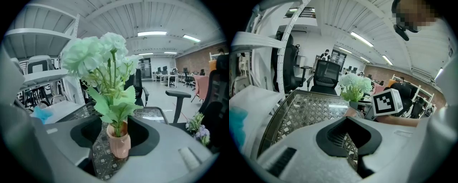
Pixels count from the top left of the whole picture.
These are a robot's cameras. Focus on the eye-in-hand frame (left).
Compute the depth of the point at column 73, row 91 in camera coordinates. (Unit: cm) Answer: It's 84.5 cm away.
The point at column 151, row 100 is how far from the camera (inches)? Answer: Approximately 65.6 in.
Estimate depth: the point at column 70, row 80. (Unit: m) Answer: 0.792 m or so.
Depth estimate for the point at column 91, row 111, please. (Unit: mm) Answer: The camera is 388 mm from the point at column 91, row 111.
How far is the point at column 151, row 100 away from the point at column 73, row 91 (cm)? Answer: Straight line: 221.3 cm.
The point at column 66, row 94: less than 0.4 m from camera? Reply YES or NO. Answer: NO
